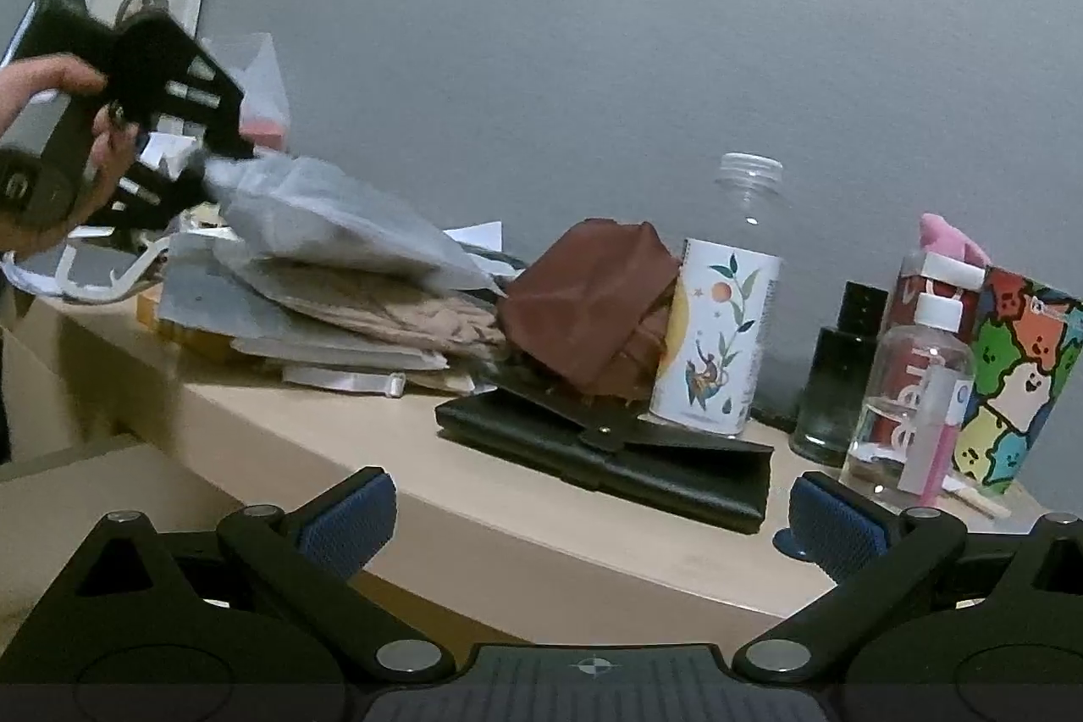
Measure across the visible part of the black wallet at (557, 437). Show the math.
Physical span: about 16.5 cm
Endpoints: (438, 407), (767, 492)
Span in the image = sqrt((767 - 438)^2 + (492 - 407)^2) = 340 px
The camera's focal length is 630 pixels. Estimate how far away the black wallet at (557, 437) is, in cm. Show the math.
Distance from the camera = focal length * physical span / span in the image = 630 * 16.5 / 340 = 30.6 cm
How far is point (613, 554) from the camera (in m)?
0.228
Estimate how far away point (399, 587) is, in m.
0.259
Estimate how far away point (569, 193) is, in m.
0.637
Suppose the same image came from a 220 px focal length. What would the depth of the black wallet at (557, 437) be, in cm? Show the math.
Distance from the camera = focal length * physical span / span in the image = 220 * 16.5 / 340 = 10.7 cm
